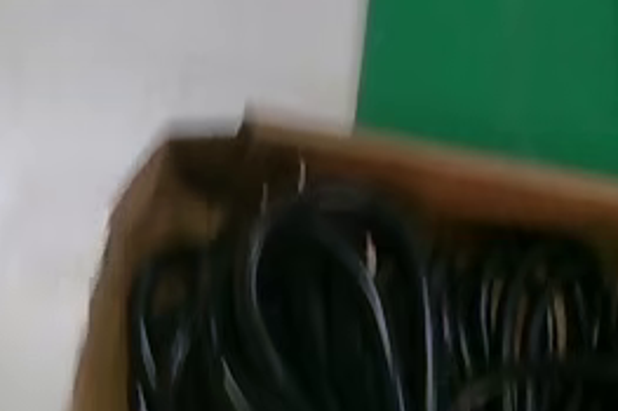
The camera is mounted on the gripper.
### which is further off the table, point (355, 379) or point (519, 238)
point (355, 379)

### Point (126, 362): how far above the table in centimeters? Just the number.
2.6

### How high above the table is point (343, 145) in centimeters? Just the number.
5.9

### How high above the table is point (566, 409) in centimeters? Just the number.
2.0

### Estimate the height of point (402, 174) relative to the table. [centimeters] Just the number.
5.0

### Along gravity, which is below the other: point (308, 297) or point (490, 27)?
point (490, 27)

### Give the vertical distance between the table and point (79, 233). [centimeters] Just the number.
0.0

